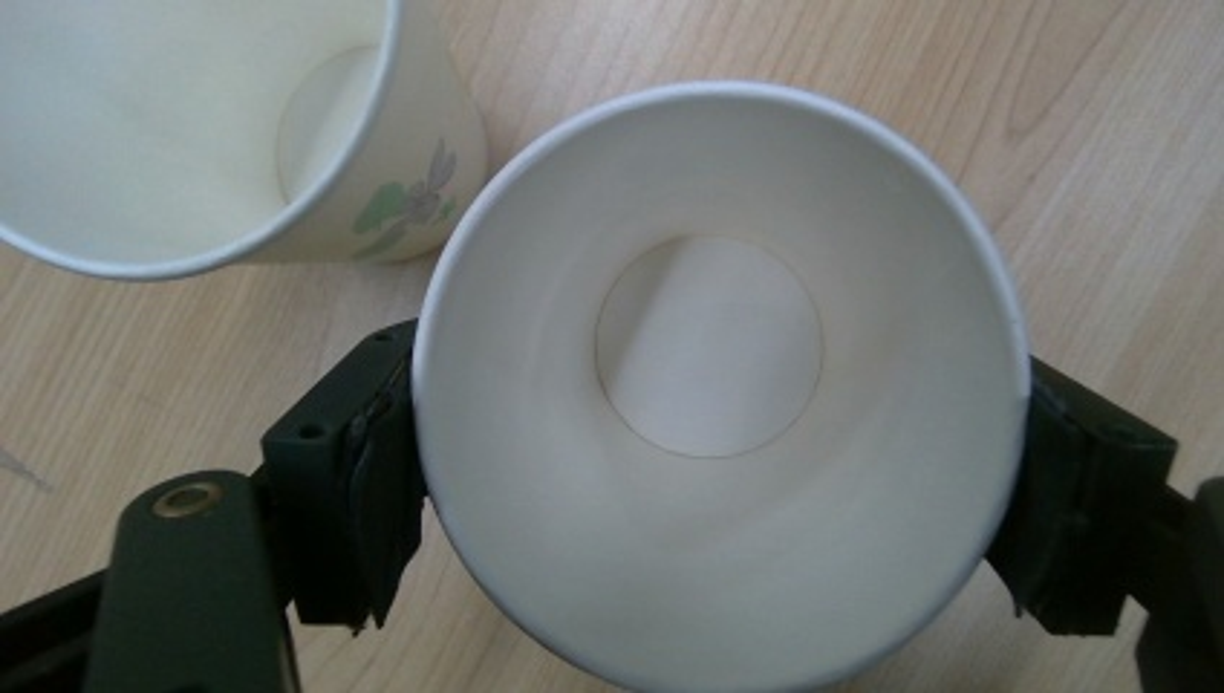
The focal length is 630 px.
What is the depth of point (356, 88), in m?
0.158
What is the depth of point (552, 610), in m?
0.078
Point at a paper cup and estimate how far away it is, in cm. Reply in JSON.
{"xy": [723, 376], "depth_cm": 13.6}
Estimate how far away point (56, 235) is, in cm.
8.3
